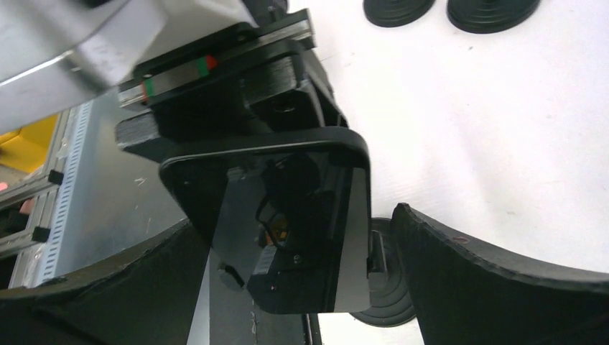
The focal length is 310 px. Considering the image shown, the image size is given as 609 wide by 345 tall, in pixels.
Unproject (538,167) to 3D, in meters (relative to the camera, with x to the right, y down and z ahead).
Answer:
(0.251, -0.008, 0.330)

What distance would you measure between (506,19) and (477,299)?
1.475 ft

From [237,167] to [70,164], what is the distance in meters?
0.75

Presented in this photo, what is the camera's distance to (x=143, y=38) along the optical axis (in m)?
0.07

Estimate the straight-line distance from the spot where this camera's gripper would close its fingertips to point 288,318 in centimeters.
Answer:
25.7

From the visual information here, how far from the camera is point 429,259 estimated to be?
4.57 inches

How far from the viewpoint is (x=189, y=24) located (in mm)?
100

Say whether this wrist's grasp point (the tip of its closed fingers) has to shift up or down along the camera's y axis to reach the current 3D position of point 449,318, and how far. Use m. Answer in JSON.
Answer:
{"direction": "down", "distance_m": 0.030}

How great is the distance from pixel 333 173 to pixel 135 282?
0.214ft

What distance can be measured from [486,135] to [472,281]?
32.7 centimetres

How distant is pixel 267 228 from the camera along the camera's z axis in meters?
0.13

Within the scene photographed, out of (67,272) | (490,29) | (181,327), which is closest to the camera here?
(181,327)

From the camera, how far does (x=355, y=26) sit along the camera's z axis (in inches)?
20.13

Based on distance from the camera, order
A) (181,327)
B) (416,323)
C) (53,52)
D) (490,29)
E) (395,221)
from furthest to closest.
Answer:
(490,29) → (416,323) → (395,221) → (181,327) → (53,52)

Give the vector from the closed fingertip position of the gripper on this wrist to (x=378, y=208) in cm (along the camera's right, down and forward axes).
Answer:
(9.1, 2.2, 22.5)

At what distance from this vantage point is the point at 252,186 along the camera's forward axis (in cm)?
11.1

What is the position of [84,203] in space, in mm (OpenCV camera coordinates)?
(-431, 56, 601)

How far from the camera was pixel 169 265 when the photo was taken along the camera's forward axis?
0.09 m

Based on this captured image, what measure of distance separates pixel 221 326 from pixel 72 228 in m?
0.40

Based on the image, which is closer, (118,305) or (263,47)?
(118,305)

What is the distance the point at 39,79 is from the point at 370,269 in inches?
5.52

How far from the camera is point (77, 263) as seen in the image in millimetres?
541

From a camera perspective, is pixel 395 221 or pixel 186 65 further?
pixel 395 221

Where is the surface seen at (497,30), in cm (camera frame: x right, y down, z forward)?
(25.7, -19.3, 41.0)

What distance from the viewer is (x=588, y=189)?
30.6cm

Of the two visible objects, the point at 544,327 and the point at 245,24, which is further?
the point at 245,24

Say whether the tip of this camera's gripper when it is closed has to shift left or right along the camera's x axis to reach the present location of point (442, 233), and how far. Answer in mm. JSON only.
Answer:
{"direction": "right", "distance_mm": 51}
